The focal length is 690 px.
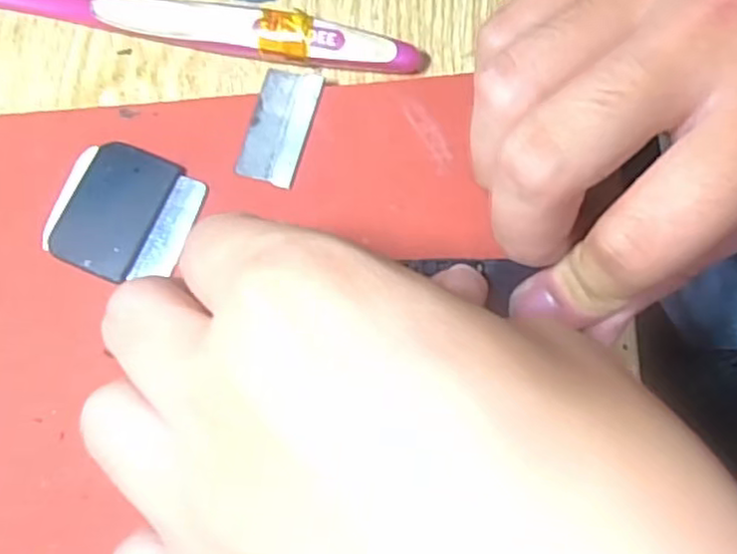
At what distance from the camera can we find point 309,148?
0.217 m

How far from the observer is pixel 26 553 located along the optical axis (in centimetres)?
18.5

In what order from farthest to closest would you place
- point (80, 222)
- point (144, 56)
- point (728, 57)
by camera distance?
point (144, 56) > point (80, 222) > point (728, 57)

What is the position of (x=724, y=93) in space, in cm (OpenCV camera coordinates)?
(7.5, -3.9, 14.5)

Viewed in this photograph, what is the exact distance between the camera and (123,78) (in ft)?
0.763

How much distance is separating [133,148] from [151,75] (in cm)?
3.4

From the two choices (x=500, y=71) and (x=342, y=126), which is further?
(x=342, y=126)

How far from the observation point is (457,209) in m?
0.211

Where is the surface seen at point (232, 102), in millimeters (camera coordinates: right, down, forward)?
(-44, -56, 222)

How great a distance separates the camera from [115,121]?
0.718 feet

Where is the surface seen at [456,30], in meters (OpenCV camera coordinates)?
(0.030, -0.084, 0.236)

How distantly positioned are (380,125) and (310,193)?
32mm

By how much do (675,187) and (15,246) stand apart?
0.181 m

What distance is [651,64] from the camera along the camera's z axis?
14.2 cm

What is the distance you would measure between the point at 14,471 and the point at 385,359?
138 millimetres

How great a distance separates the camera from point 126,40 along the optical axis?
235 millimetres

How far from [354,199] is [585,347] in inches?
4.14

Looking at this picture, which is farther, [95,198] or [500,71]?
[95,198]

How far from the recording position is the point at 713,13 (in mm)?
142

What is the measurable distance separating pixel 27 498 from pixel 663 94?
0.190 meters

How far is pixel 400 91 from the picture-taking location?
0.223m

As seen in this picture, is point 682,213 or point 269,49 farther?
point 269,49

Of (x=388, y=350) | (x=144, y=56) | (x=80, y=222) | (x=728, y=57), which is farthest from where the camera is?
(x=144, y=56)
